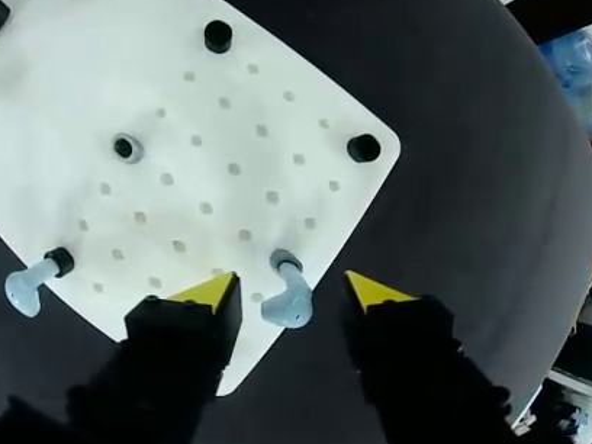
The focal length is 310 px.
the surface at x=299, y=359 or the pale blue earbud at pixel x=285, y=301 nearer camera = the pale blue earbud at pixel x=285, y=301
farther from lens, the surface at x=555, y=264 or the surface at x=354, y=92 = the surface at x=555, y=264
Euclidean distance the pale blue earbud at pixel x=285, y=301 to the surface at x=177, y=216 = 5.6 cm
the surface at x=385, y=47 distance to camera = 13.8 cm
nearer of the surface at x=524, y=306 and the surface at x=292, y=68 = the surface at x=292, y=68
